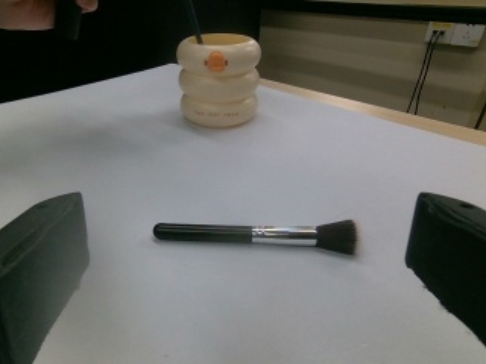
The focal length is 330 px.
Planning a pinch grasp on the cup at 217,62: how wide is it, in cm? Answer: 9.7
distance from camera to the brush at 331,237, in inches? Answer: 9.1
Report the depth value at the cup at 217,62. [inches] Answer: 14.4
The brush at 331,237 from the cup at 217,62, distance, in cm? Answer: 23.1
